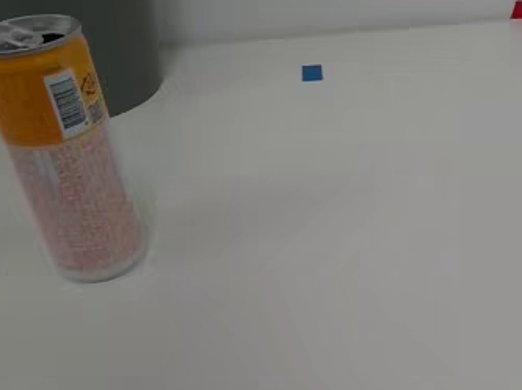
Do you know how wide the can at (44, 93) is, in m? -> 0.048 m
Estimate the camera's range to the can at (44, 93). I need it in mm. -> 276 mm
